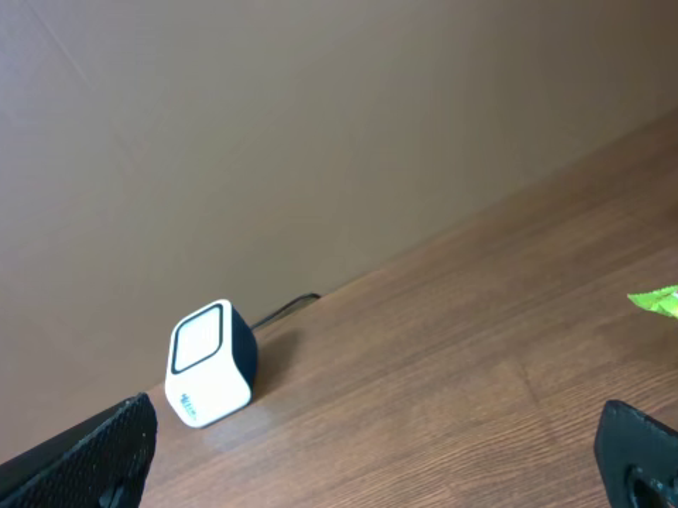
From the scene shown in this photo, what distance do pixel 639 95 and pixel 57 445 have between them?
0.705m

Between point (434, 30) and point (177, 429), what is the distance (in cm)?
56.5

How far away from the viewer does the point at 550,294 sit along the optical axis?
40.0 cm

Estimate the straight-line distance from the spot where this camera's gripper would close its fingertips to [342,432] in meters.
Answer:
0.325

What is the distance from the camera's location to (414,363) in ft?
1.390

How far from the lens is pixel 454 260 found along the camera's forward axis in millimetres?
549

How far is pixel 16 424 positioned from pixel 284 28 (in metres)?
0.698

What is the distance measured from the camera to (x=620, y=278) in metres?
0.366

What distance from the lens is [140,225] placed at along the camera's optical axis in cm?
61.7

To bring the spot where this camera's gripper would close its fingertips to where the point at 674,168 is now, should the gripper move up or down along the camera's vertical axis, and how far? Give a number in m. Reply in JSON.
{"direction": "up", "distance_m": 0.126}

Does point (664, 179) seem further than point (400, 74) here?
No

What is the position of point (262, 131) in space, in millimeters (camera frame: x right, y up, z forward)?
(-94, 151, 575)

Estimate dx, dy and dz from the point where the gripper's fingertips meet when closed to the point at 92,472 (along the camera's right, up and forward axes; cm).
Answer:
(-4.8, -0.1, -1.7)

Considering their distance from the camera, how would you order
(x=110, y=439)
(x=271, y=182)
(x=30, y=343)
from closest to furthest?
(x=110, y=439) → (x=271, y=182) → (x=30, y=343)

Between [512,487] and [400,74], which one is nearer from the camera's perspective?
[512,487]

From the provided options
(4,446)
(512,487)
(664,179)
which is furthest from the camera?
(4,446)

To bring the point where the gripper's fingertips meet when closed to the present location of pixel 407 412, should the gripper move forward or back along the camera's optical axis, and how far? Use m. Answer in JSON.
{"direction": "forward", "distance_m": 0.278}

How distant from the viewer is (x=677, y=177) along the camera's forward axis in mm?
444

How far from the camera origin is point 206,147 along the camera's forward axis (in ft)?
1.903

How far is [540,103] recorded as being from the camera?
1.873 feet

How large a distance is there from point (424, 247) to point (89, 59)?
18.05 inches

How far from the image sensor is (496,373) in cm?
35.5

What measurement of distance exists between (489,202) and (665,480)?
1.912 feet

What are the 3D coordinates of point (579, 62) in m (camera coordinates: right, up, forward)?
(0.305, 0.243, 0.553)

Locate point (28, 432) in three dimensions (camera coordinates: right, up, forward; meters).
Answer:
(-0.472, -0.273, 0.736)

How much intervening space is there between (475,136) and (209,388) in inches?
17.43

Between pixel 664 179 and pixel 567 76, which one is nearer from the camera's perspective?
pixel 664 179
